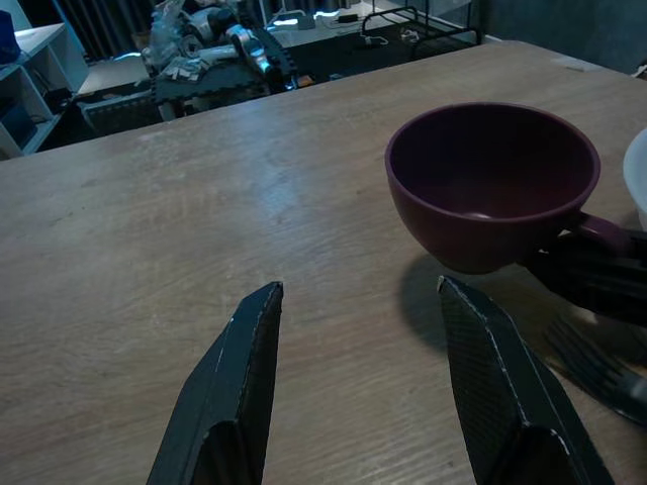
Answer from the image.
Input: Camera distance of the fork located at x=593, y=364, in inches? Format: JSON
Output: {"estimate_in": 7.3}
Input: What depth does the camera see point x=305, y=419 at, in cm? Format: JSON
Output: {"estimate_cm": 18.7}
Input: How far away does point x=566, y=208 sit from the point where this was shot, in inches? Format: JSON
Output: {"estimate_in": 6.5}
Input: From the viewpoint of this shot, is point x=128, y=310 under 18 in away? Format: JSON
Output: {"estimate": true}
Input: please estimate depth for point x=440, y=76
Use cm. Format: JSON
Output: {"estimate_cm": 48.9}
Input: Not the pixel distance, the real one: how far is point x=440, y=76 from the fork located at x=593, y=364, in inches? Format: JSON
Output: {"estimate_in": 15.4}
